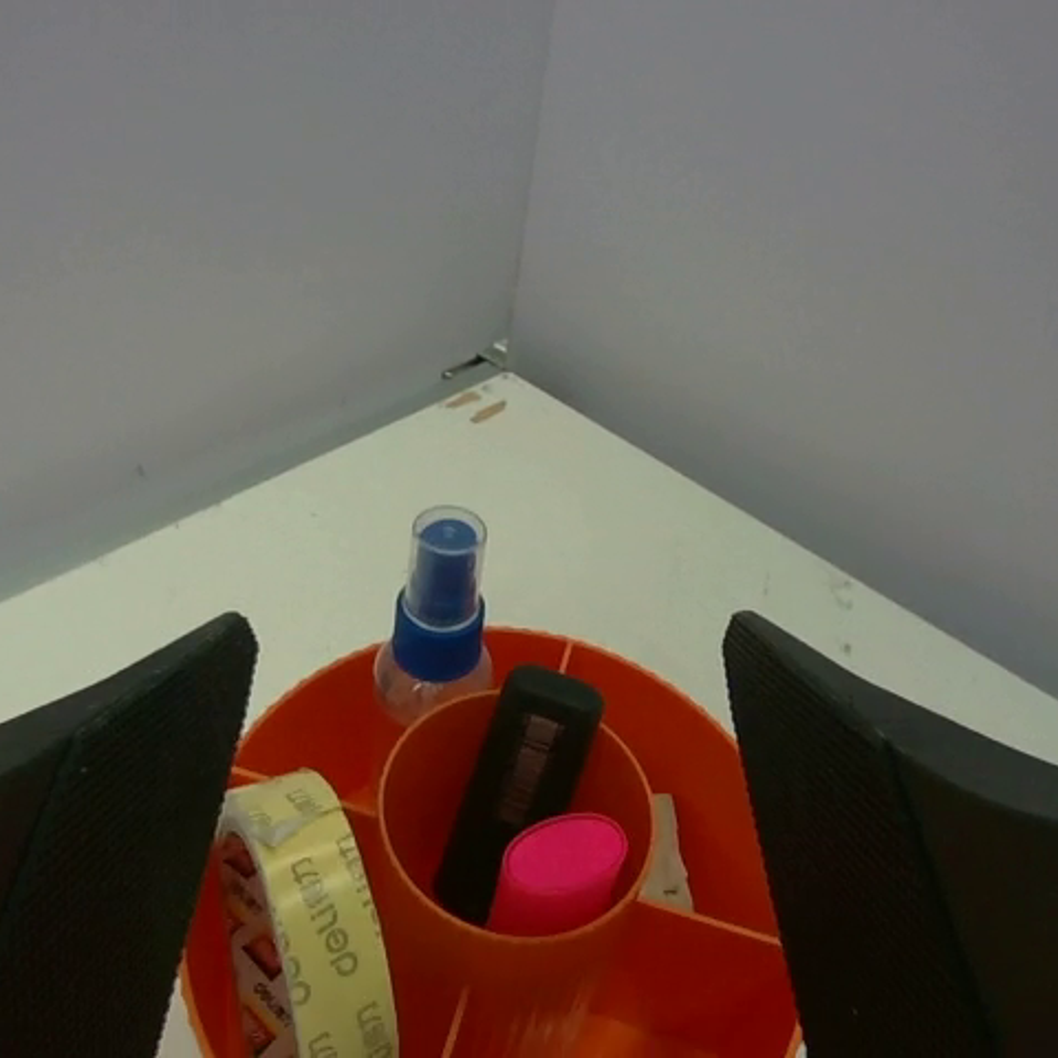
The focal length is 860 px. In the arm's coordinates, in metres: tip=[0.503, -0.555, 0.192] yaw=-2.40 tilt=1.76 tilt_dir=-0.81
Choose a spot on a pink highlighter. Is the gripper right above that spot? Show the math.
Pink highlighter: at (558, 869)
Where the gripper would land: below the image
Gap right in the image ≈ 0.019 m
Gap up in the image ≈ -0.010 m (measured parallel to the ground, though from here the point appears above the landing spot)
Image right, in the arm's axes = (cos(yaw), sin(yaw)) = (cos(-2.40), sin(-2.40)) = (-0.737, -0.675)
Image up, in the arm's axes = (-sin(yaw), cos(yaw)) = (0.675, -0.737)
Move = gap right × image right + gap up × image up = 0.019 × (-0.737, -0.675) + (-0.010) × (0.675, -0.737) = (-0.021, -0.005) m
New position = tip + move = (0.503, -0.555) + (-0.021, -0.005) = (0.482, -0.560) m
Length of the move = √((-0.021)² + (-0.005)²) = 0.022 m
Lined up (within 0.02 m)? 0.022 ≥ 0.02, so no
